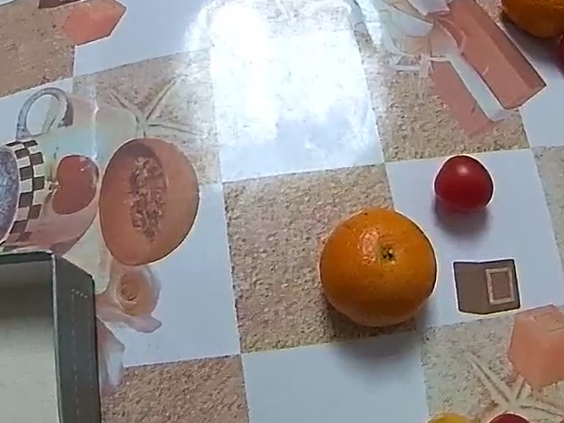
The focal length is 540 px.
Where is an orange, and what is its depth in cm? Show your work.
Location: (378, 265)
Endpoints: (344, 318), (409, 219)
Size in the image = √((409 - 344)² + (318 - 219)²) = 118 px
True size ≈ 3.9 cm
Distance from the camera = focal length × true size / size in the image = 540 × 3.9 / 118 = 17.8 cm
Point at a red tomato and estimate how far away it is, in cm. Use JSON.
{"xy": [462, 182], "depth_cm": 18.2}
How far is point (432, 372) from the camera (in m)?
0.186
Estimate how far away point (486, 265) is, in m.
0.192
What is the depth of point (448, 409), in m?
0.183
